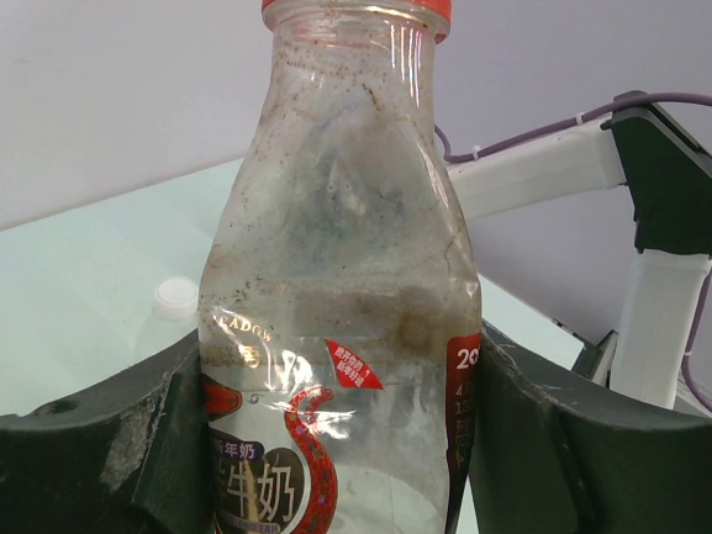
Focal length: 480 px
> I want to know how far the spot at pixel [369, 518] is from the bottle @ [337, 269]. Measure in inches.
2.1 in
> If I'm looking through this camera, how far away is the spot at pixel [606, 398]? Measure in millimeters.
79 mm
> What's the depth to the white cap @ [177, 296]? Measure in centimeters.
35.9 cm
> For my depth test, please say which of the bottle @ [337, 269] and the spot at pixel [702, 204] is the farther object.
The spot at pixel [702, 204]
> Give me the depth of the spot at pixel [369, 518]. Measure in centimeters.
10.2 cm
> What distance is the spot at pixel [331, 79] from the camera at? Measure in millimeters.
102 mm
